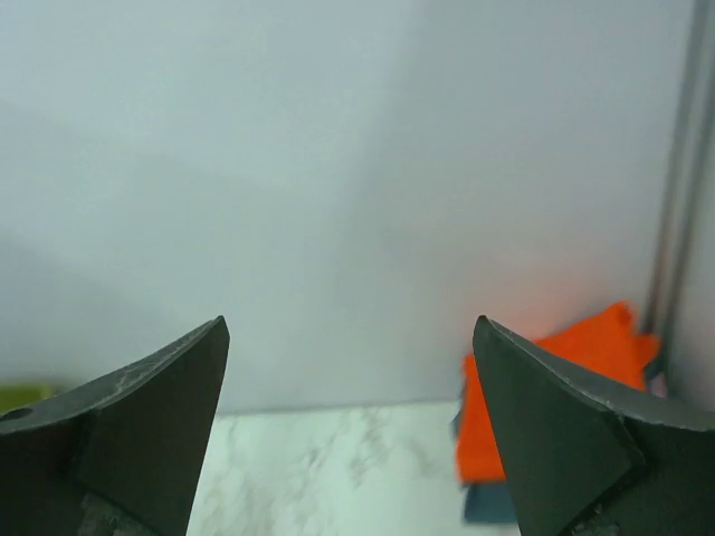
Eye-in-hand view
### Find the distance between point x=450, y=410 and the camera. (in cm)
67.3 centimeters

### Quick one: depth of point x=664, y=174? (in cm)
42.6 centimeters

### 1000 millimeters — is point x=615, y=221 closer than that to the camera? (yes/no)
yes

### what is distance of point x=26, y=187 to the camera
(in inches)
21.3 inches

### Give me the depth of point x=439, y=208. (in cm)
48.7 centimeters

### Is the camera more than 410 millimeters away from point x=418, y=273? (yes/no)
yes

